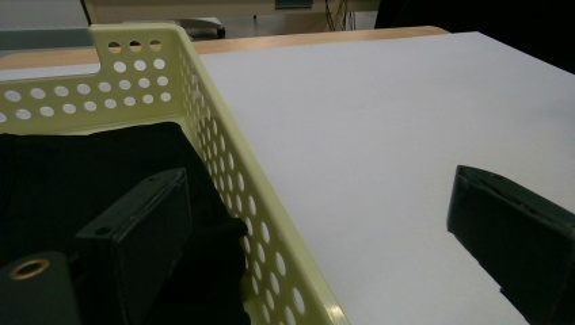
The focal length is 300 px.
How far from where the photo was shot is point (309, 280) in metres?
0.094

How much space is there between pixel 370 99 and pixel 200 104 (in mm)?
223

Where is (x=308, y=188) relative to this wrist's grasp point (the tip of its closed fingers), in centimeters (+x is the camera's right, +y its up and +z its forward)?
(0.7, -1.4, 12.2)

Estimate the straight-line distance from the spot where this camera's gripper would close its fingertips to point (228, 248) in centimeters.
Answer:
6.1

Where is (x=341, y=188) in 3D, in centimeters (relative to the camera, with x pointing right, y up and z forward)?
(4.3, -2.1, 23.9)

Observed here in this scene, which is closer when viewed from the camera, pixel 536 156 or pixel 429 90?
pixel 536 156

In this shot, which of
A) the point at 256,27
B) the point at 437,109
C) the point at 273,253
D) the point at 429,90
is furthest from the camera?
the point at 256,27

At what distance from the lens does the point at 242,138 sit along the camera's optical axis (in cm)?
14.3

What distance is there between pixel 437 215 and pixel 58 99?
312mm

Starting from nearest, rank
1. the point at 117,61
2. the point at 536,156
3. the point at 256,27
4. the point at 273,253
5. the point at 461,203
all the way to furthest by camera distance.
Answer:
the point at 461,203, the point at 273,253, the point at 117,61, the point at 536,156, the point at 256,27

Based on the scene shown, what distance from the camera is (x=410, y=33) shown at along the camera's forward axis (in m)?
0.613

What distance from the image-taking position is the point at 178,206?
0.285 feet

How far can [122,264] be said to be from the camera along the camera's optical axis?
6.0 cm

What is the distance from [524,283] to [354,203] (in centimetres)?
16.1

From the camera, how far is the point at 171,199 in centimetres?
8.3

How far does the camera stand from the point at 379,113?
0.331 m

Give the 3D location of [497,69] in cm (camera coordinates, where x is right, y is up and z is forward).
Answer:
(33.1, 14.7, 46.1)

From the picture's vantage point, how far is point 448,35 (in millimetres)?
566

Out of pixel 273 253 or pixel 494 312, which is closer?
pixel 273 253

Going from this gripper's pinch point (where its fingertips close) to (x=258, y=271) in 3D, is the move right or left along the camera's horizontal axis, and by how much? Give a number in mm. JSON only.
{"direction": "left", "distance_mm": 24}

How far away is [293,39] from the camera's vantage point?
1.693 feet

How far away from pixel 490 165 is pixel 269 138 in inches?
8.43

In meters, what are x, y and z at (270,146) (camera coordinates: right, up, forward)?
(-0.016, 0.014, 0.269)

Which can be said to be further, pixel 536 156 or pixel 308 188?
pixel 536 156

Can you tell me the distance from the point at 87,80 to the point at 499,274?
283mm

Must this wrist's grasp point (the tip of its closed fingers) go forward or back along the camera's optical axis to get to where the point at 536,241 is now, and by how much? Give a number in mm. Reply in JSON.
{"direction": "back", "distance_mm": 49}

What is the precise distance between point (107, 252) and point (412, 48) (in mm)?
542
